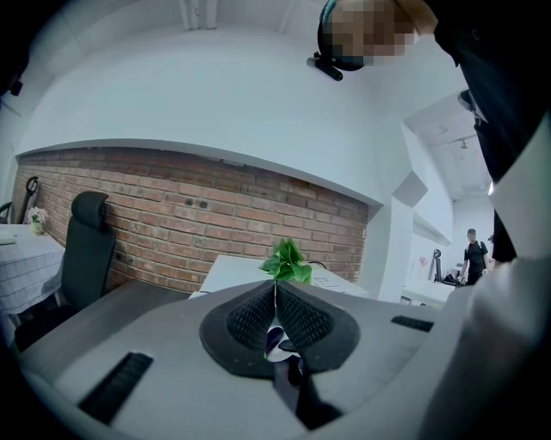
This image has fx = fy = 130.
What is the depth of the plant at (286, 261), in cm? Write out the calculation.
True size ≈ 12.6 cm
Edge pixels: (273, 251), (311, 281)
Apparent size = √((311 − 273)² + (281 − 251)²) = 48 px
Depth = focal length × true size / apparent size = 130 × 12.6 / 48 = 34.1 cm
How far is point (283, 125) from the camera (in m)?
0.539
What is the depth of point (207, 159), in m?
0.567
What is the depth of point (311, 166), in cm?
57.2
